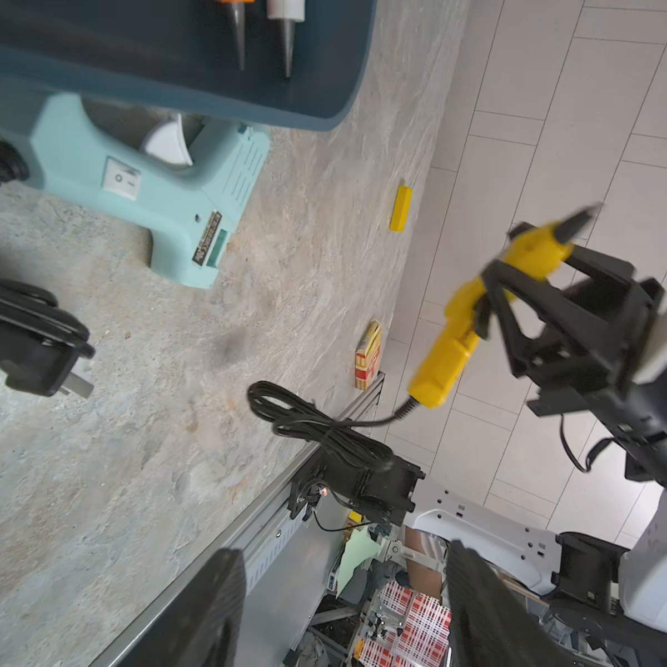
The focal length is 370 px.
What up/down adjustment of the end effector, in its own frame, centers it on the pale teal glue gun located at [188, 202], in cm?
6.7 cm up

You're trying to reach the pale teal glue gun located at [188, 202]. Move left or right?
left

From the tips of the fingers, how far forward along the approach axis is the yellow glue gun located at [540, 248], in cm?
19.9 cm

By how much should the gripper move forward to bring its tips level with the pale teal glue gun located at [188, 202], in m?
0.122 m

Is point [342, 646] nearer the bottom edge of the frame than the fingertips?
yes

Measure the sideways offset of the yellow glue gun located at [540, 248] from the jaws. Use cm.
13.3 cm right

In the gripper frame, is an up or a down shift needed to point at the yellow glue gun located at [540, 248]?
up

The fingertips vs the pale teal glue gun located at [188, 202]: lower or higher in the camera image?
lower

